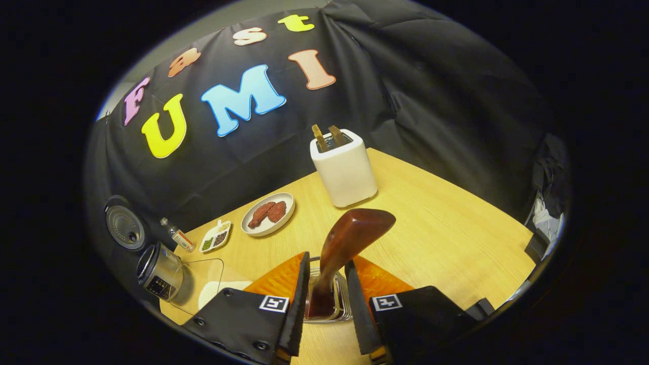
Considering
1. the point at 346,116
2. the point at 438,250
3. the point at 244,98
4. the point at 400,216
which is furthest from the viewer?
the point at 346,116

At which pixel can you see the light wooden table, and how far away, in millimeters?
(431, 238), 217 millimeters

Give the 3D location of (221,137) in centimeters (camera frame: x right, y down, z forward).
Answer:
(-47.7, -25.3, 59.5)

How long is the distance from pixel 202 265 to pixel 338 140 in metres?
0.608

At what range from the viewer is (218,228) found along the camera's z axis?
0.519m

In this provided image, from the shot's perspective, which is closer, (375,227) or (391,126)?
(375,227)

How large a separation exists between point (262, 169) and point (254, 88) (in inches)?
17.90

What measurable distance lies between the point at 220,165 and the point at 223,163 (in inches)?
0.79

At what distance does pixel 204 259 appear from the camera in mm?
377

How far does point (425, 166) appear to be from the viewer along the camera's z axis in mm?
692

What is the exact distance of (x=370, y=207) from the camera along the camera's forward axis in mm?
356

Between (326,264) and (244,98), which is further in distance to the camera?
(244,98)

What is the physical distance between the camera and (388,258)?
0.737 ft

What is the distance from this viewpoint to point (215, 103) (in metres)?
0.529

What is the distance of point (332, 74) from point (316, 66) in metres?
0.103

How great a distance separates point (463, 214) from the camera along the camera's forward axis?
0.216m

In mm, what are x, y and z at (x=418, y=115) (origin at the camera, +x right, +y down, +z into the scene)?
(470, -403, 649)

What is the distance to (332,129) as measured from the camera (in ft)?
1.209
